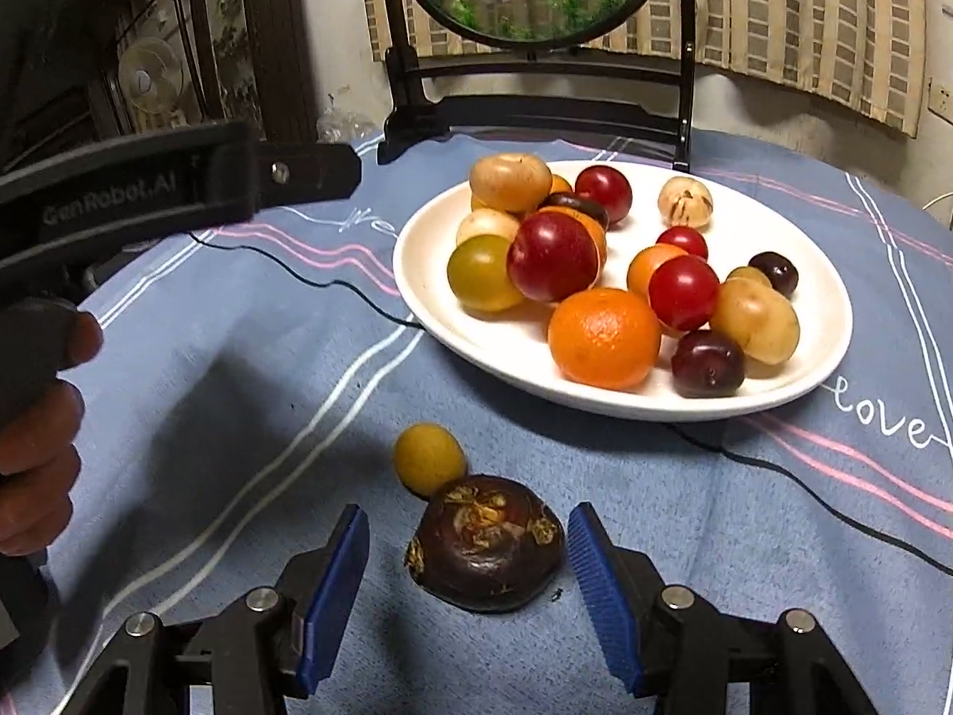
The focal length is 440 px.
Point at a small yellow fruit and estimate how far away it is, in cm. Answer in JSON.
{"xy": [429, 459], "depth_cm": 15.1}
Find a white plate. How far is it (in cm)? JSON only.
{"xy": [827, 336], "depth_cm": 15.6}
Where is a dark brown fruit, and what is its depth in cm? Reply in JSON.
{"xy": [484, 543], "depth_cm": 12.1}
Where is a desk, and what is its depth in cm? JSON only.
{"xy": [226, 400], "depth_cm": 20.6}
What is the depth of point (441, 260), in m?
0.247
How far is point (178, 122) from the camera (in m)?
1.466
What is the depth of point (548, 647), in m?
0.118
